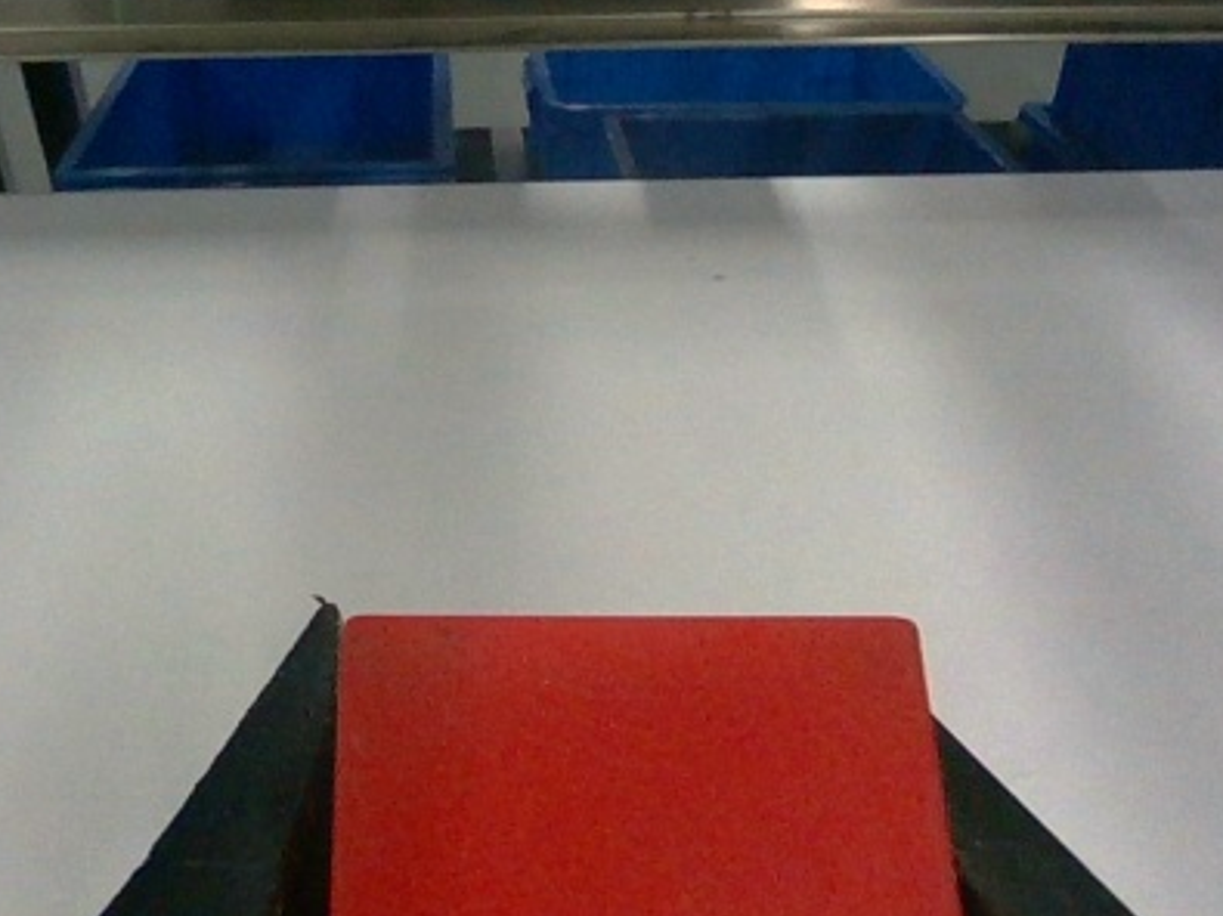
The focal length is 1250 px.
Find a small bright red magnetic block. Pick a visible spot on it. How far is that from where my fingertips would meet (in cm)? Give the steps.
Where the fingertips would meet: pixel (586, 665), depth: about 10.1 cm
Small bright red magnetic block: pixel (648, 861), depth: about 6.7 cm
Ahead = object depth - fingertip depth = 6.7 - 10.1 = -3.4 cm
Right of the fingertips: about 0.0 cm
Down from the fingertips: about 0.3 cm
Distance = sqrt(ahead^2 + right^2 + down^2) = sqrt((-3.4)^2 + 0.0^2 + 0.3^2) = 3.4 cm
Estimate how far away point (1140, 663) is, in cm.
35.3
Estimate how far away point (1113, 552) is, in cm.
38.4
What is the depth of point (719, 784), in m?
0.069
